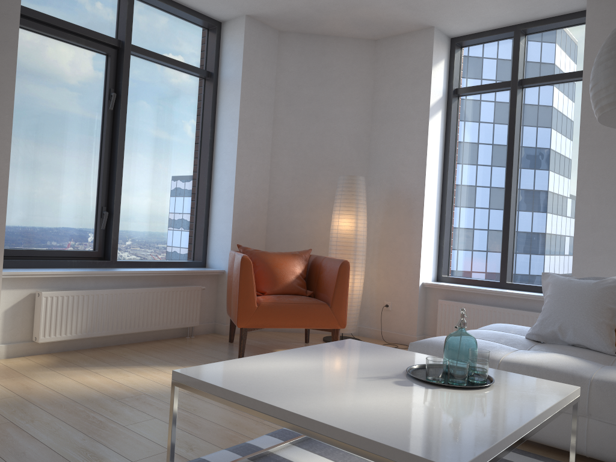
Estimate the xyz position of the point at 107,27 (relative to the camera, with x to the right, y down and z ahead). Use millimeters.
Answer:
(-1670, -1696, 4455)

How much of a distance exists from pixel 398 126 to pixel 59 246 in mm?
3217

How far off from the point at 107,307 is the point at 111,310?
46mm

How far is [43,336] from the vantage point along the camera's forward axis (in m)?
3.73

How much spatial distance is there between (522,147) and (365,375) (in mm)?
3590

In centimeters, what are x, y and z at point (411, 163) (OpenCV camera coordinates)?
(98, -65, 508)

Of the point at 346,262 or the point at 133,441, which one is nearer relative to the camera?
the point at 133,441

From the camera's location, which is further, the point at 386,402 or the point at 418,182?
the point at 418,182

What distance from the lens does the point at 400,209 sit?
5.13 meters

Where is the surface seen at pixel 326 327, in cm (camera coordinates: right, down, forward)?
(14, 75, 413)

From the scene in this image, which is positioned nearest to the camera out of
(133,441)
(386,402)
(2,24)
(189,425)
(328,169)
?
(386,402)

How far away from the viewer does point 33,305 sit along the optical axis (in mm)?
3781

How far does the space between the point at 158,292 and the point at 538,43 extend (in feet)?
13.2

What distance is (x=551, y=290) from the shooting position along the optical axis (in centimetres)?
320

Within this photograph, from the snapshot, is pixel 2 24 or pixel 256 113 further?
pixel 256 113

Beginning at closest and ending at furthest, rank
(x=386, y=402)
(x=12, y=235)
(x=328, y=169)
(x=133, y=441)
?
(x=386, y=402), (x=133, y=441), (x=12, y=235), (x=328, y=169)

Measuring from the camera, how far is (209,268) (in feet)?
16.7

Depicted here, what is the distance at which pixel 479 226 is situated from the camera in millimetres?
5097

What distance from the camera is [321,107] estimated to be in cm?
536

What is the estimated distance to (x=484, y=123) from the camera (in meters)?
5.12

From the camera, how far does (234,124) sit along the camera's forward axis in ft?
16.5

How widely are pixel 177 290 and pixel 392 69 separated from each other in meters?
2.96

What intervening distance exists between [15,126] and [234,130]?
72.1 inches
